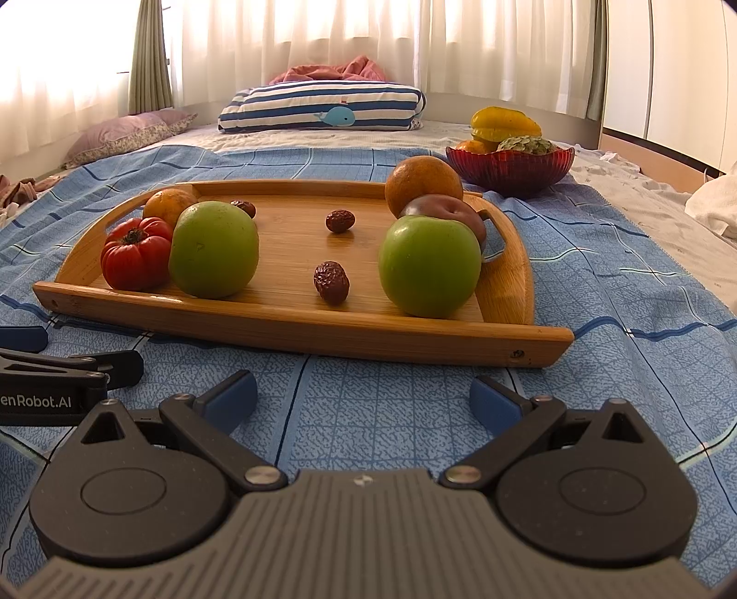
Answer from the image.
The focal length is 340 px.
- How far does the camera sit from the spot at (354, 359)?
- ~0.175 m
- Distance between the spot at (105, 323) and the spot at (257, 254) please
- ~0.122 m
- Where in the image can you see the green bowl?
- no green bowl in view
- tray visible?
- yes
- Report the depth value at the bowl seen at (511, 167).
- ~0.431 m
